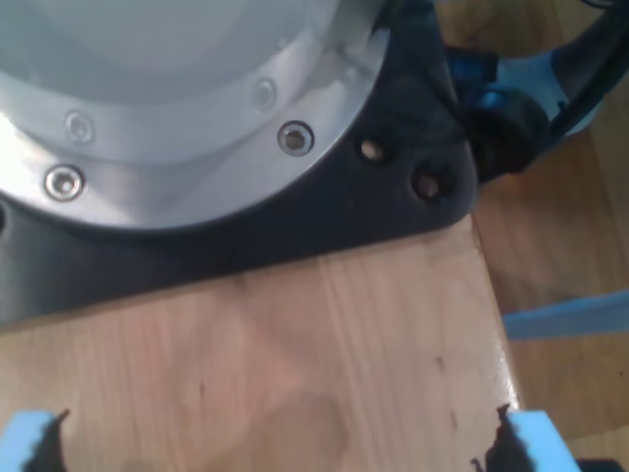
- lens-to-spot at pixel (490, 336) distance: 192 millimeters
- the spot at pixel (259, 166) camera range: 159 millimeters
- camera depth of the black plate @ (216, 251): 167 millimeters
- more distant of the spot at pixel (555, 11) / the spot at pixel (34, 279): the spot at pixel (555, 11)
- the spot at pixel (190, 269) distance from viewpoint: 167 millimeters
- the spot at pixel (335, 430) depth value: 183 millimeters
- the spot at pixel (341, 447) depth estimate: 183 millimeters
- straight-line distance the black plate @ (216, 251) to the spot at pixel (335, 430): 55 millimeters
